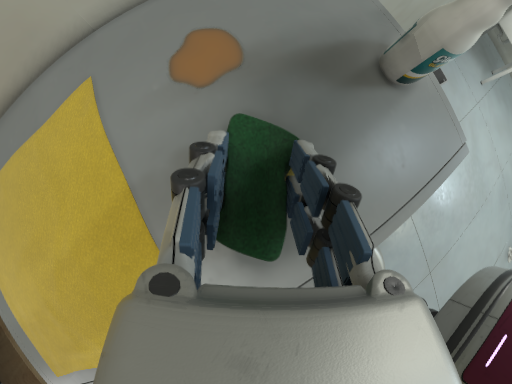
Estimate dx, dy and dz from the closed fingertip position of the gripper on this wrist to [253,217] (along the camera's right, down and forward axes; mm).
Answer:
(-4, 25, 13)

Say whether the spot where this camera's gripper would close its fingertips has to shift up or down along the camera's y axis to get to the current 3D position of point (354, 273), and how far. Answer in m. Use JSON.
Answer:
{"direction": "down", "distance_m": 0.035}

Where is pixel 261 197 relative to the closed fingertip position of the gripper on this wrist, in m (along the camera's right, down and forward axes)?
(0.002, 0.011, 0.014)

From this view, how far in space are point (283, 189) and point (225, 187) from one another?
4.0cm

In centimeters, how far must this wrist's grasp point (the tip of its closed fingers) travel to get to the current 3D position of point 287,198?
2.7

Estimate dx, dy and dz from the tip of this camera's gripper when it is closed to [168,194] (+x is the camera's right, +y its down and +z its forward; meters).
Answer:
(-0.086, 0.010, 0.065)

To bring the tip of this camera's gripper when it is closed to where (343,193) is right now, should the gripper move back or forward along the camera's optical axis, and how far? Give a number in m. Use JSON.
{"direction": "back", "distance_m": 0.050}

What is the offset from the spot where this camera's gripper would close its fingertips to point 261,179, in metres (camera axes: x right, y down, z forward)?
(0.002, -0.001, 0.015)

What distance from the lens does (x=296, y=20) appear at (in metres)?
0.23

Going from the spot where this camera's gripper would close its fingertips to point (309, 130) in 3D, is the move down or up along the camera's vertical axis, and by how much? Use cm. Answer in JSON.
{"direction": "up", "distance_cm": 5.6}

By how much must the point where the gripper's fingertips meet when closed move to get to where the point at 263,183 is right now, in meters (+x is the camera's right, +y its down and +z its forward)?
(0.003, 0.001, 0.015)

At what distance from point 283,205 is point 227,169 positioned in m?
0.05

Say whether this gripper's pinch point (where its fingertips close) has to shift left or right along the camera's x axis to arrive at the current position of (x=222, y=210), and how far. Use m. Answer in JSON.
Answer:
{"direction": "left", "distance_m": 0.024}

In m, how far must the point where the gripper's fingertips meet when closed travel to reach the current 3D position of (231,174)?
0.02

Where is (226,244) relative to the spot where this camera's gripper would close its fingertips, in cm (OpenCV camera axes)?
(-2.2, 4.4, 0.9)

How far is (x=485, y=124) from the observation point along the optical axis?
4.121 ft

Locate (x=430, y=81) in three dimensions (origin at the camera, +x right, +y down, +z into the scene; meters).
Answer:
(0.263, -0.167, 0.255)

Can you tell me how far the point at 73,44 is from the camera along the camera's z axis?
0.20 meters

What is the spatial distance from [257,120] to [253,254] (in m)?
0.10

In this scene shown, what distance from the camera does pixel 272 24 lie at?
230 mm
